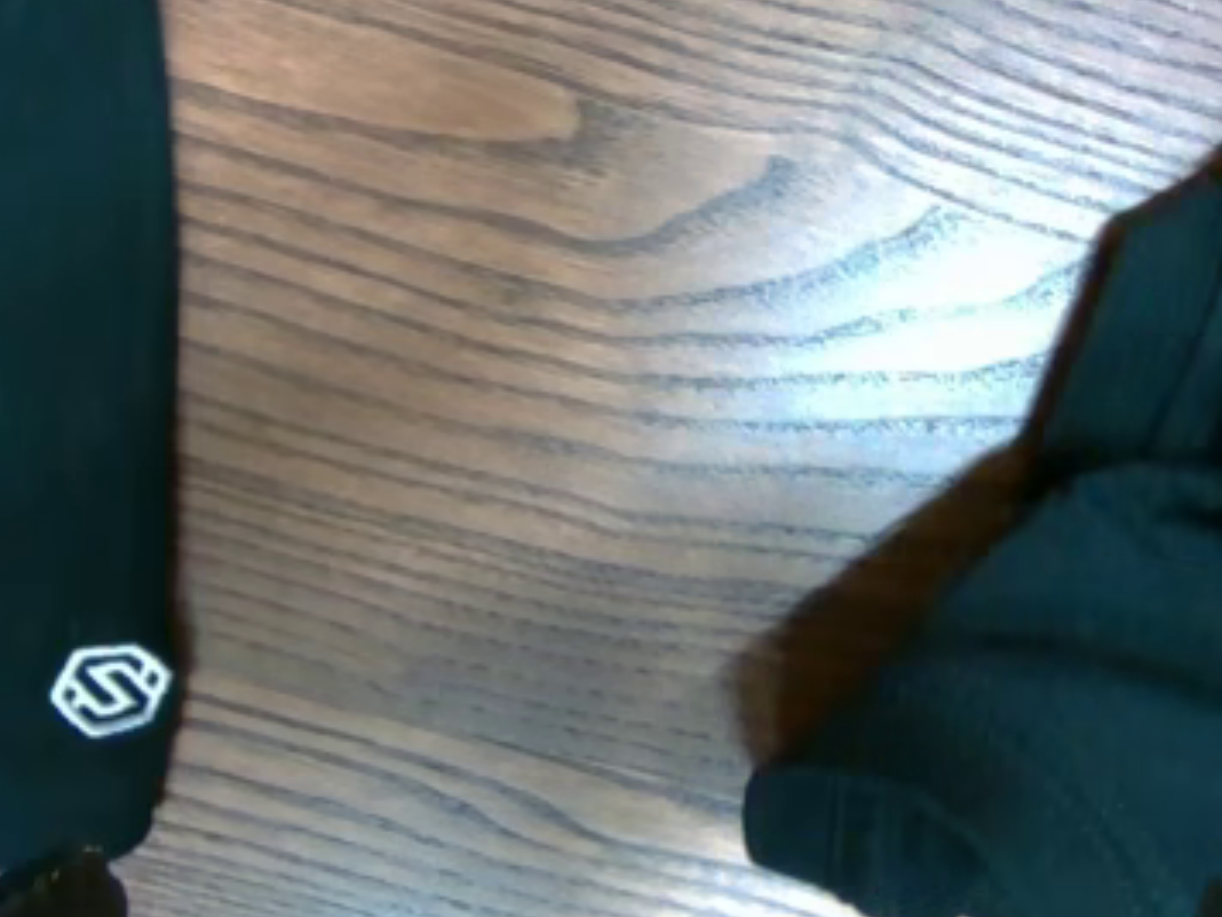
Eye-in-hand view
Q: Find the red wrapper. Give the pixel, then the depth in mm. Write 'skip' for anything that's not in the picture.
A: skip
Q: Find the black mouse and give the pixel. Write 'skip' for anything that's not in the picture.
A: skip
Q: Find the white logo and give the pixel. Write 'skip' for anything that's not in the picture.
A: x=111, y=695
